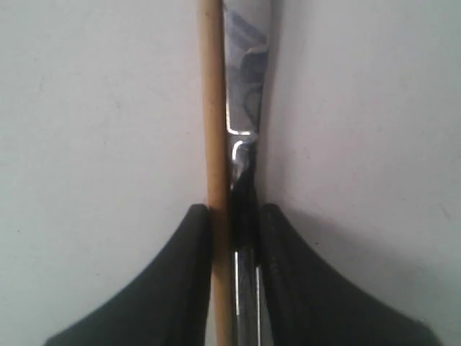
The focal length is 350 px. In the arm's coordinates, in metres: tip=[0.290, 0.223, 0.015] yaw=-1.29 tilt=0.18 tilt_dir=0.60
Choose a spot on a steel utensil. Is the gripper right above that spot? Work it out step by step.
Steel utensil: at (249, 73)
Spot straight below the gripper: (228, 248)
Error right in the image ~ 0.006 m
Error up in the image ~ 0.059 m
Image right, in the arm's axes = (cos(yaw), sin(yaw)) = (cos(-1.29), sin(-1.29)) = (0.277, -0.961)
Image up, in the arm's axes = (-sin(yaw), cos(yaw)) = (0.961, 0.277)
Move = error right * image right + error up * image up = 0.006 * (0.277, -0.961) + 0.059 * (0.961, 0.277) = (0.058, 0.011) m
New position = tip + move = (0.290, 0.223) + (0.058, 0.011) = (0.348, 0.234) m
Distance to move = sqrt(0.058**2 + 0.011**2) = 0.059 m
Lined up (within 0.02 m)? 0.059 >= 0.02, so no
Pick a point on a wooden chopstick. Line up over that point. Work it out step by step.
Wooden chopstick: at (214, 107)
Spot straight below the gripper: (228, 248)
Error right in the image ~ -0.005 m
Error up in the image ~ 0.048 m
Image right, in the arm's axes = (cos(yaw), sin(yaw)) = (cos(-1.29), sin(-1.29)) = (0.277, -0.961)
Image up, in the arm's axes = (-sin(yaw), cos(yaw)) = (0.961, 0.277)
Move = error right * image right + error up * image up = -0.005 * (0.277, -0.961) + 0.048 * (0.961, 0.277) = (0.045, 0.018) m
New position = tip + move = (0.290, 0.223) + (0.045, 0.018) = (0.335, 0.241) m
Distance to move = sqrt(0.045**2 + 0.018**2) = 0.048 m
Lined up already (within 0.02 m)? 0.048 >= 0.02, so no
